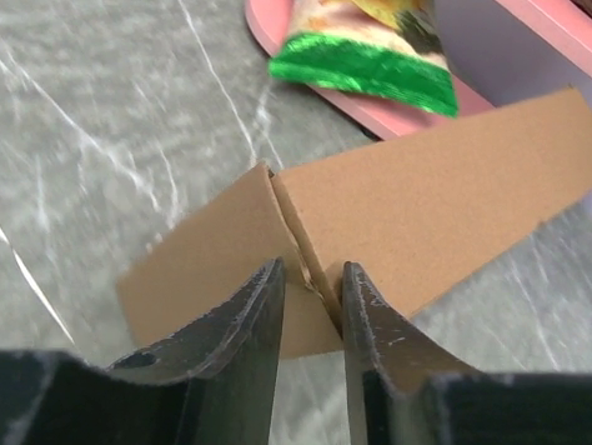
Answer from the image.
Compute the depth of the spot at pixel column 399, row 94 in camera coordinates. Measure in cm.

Maybe 45.0 cm.

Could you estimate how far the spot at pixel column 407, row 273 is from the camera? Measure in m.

Somewhere near 0.162 m.

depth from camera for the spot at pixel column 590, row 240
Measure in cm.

Around 58.5 cm.

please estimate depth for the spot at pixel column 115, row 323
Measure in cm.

29.4 cm, roughly.

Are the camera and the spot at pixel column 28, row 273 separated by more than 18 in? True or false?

false

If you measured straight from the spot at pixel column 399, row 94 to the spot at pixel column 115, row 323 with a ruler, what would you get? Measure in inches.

approx 12.3 in

